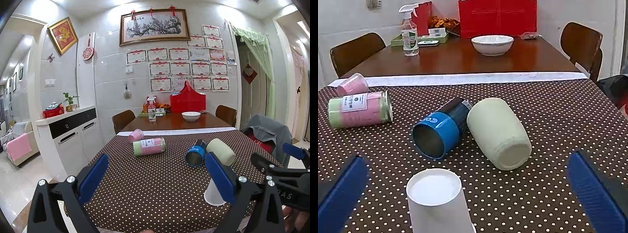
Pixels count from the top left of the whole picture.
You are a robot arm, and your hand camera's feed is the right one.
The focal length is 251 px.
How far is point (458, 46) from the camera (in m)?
1.150
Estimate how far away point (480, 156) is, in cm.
39.5
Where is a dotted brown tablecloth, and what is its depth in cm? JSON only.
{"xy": [539, 223], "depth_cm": 25.8}
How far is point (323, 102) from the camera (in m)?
0.625
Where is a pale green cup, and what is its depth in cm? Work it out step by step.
Location: (501, 134)
Edges: (478, 147), (519, 121)
Apparent span = sqrt((519 - 478)**2 + (147 - 121)**2) = 49 px
Real span ~ 7.2 cm
Depth = focal length * real span / apparent span = 251 * 7.2 / 49 = 36.9 cm
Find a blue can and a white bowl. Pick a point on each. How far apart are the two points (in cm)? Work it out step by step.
Blue can: at (439, 127), depth ~ 37.2 cm
White bowl: at (492, 44), depth ~ 92.2 cm
Difference in the image plane ~ 24.8 cm
Depth difference = 92.2 - 37.2 = 55.0 cm
Straight-line distance = sqrt(difference in the image plane**2 + depth difference**2) = sqrt(24.8**2 + 55.0**2) = 60.3 cm
